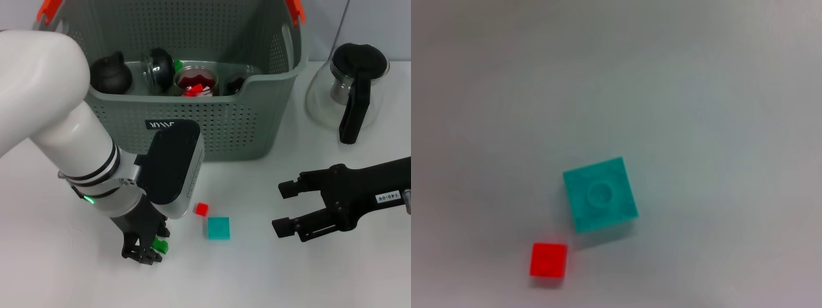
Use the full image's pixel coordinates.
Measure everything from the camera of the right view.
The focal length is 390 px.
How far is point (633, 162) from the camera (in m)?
0.22
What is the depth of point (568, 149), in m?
0.22
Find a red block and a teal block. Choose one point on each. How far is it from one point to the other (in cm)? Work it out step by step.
Red block: pixel (548, 259), depth ≈ 20.0 cm
Teal block: pixel (600, 202), depth ≈ 20.4 cm
Difference in the image plane ≈ 3.9 cm
Depth difference = 20.4 − 20.0 = 0.4 cm
Straight-line distance = √(difference in the image plane² + depth difference²) = √(3.9² + 0.4²) = 3.9 cm
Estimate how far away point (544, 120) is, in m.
0.22
